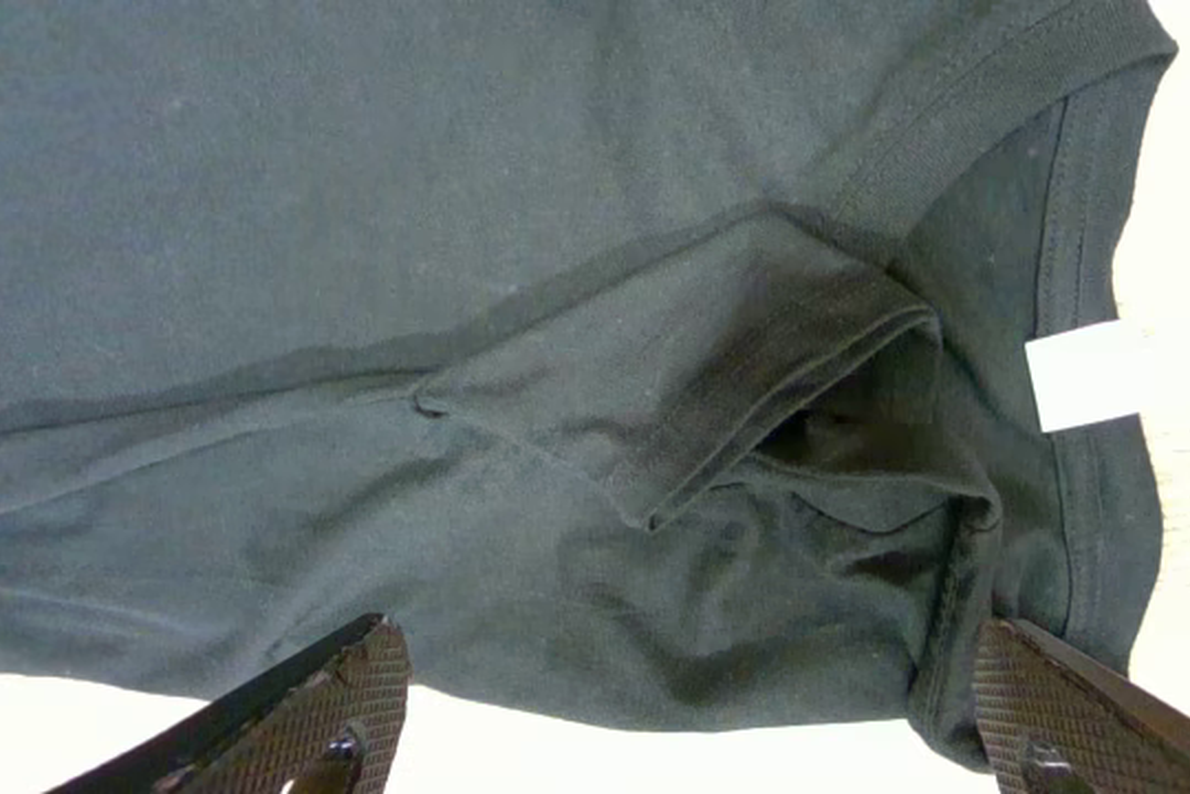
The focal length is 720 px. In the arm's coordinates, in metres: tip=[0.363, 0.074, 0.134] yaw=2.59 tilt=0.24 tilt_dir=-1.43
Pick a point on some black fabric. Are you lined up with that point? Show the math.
Black fabric: at (523, 301)
Spot straight below the gripper: (755, 414)
Error right in the image ≈ -0.079 m
Error up in the image ≈ 0.030 m
Image right, in the arm's axes = (cos(yaw), sin(yaw)) = (cos(2.59), sin(2.59)) = (-0.852, 0.524)
Image up, in the arm's axes = (-sin(yaw), cos(yaw)) = (-0.524, -0.852)
Move = error right × image right + error up × image up = -0.079 × (-0.852, 0.524) + 0.030 × (-0.524, -0.852) = (0.052, -0.067) m
New position = tip + move = (0.363, 0.074) + (0.052, -0.067) = (0.415, 0.007) m
Distance to move = √(0.052² + (-0.067)²) = 0.085 m
Lined up (within 0.02 m)? 0.085 ≥ 0.02, so no
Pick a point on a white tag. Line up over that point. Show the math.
White tag: at (1089, 371)
Spot straight below the gripper: (755, 414)
Error right in the image ≈ 0.098 m
Error up in the image ≈ 0.013 m
Image right, in the arm's axes = (cos(yaw), sin(yaw)) = (cos(2.59), sin(2.59)) = (-0.852, 0.524)
Image up, in the arm's axes = (-sin(yaw), cos(yaw)) = (-0.524, -0.852)
Move = error right × image right + error up × image up = 0.098 × (-0.852, 0.524) + 0.013 × (-0.524, -0.852) = (-0.090, 0.040) m
New position = tip + move = (0.363, 0.074) + (-0.090, 0.040) = (0.273, 0.114) m
Distance to move = √((-0.090)² + 0.040²) = 0.098 m
Already lined up (within 0.02 m)? 0.098 ≥ 0.02, so no
